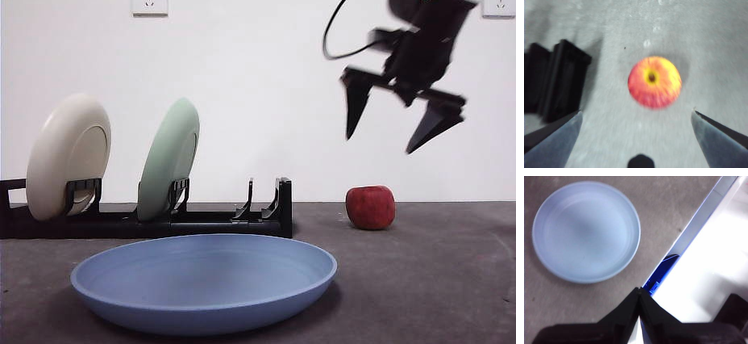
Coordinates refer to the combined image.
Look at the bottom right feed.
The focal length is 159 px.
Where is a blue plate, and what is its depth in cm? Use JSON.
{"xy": [586, 231], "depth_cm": 32.3}
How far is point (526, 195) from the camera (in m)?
0.33
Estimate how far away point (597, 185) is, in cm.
32.7
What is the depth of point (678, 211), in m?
0.35
